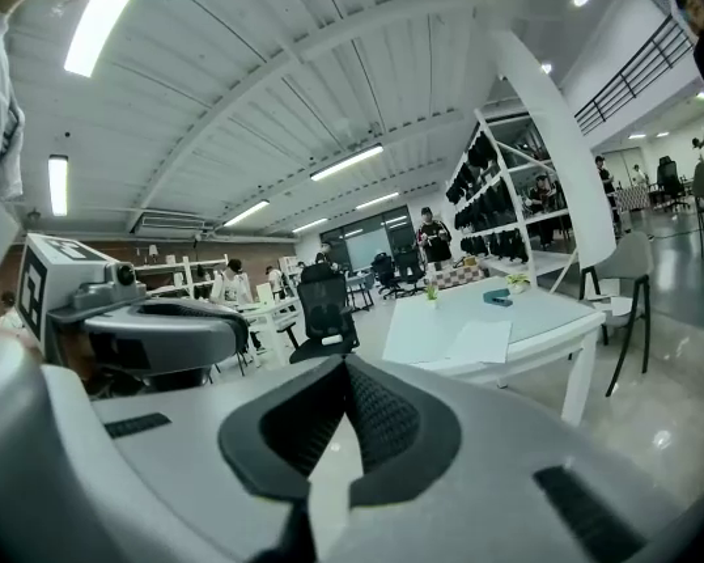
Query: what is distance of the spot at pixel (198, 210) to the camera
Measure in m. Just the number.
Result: 3.17
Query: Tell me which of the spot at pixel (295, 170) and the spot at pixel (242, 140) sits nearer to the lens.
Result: spot at pixel (242, 140)
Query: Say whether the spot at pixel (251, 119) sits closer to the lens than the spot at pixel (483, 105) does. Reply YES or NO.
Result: YES
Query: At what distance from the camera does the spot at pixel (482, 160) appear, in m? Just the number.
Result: 1.40
